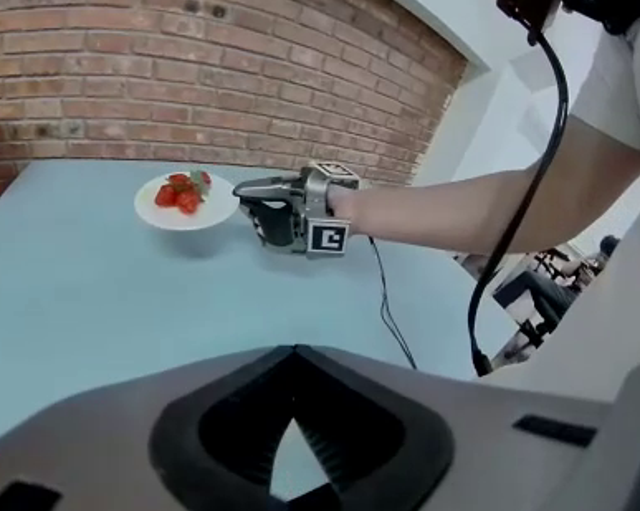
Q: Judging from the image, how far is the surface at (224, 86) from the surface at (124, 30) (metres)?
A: 0.302 m
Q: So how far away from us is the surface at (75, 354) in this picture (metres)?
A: 0.219 m
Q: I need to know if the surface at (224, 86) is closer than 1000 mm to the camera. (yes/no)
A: yes
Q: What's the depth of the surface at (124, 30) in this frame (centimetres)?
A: 34.1 cm
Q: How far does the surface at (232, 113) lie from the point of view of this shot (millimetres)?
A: 627 mm
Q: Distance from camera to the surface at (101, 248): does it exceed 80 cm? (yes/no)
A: no
